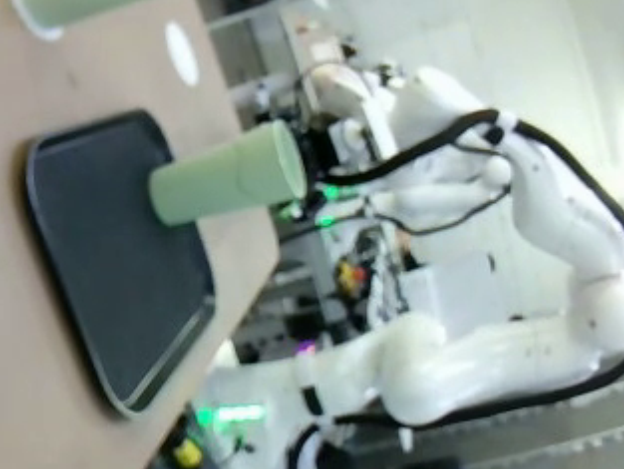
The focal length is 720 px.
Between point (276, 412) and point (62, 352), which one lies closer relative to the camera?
point (62, 352)

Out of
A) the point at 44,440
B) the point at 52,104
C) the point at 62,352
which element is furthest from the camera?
the point at 52,104

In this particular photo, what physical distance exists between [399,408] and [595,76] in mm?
4488

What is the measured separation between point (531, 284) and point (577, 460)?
1190 mm

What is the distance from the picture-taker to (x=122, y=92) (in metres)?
0.807

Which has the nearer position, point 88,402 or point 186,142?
point 88,402

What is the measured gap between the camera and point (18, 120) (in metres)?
0.574

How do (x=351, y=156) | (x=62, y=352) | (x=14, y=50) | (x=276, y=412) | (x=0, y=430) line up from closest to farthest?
(x=0, y=430) < (x=62, y=352) < (x=14, y=50) < (x=351, y=156) < (x=276, y=412)

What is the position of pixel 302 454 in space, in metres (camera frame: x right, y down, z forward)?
(-0.011, 0.387, 1.256)

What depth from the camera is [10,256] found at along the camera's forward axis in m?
0.515

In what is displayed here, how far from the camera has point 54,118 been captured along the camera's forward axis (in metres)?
0.634

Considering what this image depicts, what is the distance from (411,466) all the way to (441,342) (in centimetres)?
290.3

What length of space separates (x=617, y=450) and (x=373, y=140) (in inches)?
170.54

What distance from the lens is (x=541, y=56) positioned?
5.020m

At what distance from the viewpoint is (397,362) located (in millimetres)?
1092

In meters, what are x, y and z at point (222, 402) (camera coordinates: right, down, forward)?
(-0.143, 0.274, 1.166)

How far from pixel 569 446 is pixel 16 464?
15.389ft

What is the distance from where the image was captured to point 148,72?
0.899 meters

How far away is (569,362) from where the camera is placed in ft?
3.513

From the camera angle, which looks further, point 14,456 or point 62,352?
point 62,352

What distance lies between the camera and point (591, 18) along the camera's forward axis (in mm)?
4604

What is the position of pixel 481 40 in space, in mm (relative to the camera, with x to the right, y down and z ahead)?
(1248, -1386, 5067)

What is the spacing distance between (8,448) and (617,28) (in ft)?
15.220
